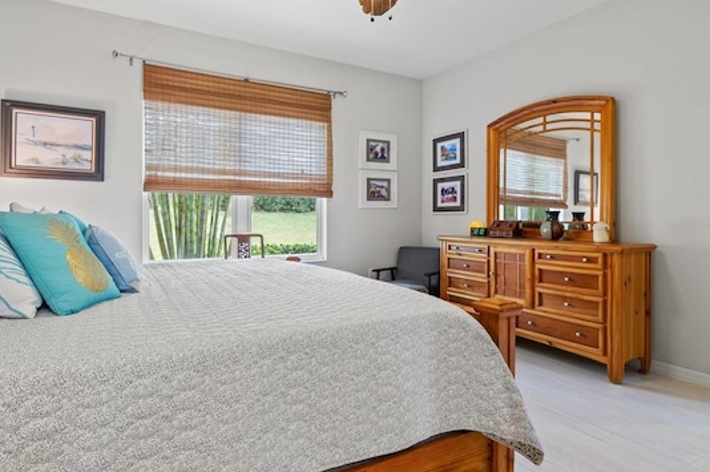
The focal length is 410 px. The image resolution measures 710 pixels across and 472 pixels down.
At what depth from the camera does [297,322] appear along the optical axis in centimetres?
117

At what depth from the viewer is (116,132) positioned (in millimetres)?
3134

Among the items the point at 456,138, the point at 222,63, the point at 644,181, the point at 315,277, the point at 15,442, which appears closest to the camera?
the point at 15,442

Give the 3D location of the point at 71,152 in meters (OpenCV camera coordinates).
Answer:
(-2.19, -0.64, 2.96)

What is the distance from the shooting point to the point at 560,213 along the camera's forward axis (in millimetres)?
3413

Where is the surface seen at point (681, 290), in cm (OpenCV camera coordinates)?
(215, 36, 285)

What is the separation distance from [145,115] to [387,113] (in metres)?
2.50

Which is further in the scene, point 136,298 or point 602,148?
point 602,148

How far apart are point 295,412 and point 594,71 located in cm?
344

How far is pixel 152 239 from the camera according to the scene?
133 inches

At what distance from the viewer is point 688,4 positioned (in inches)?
108

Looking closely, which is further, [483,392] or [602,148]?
[602,148]

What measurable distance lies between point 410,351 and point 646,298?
2473mm

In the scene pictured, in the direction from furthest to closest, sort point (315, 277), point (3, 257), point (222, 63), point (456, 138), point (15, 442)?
point (456, 138) → point (222, 63) → point (315, 277) → point (3, 257) → point (15, 442)

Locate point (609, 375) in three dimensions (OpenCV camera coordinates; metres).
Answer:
(1.63, 0.89, 2.75)

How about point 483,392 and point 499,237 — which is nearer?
point 483,392

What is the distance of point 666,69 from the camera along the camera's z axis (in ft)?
9.37

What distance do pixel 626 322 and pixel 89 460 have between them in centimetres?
302

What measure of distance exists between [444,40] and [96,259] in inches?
136

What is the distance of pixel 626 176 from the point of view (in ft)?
10.1

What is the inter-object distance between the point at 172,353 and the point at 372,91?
13.2 ft

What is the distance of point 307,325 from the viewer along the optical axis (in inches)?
45.4

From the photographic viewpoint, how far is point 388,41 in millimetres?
3706
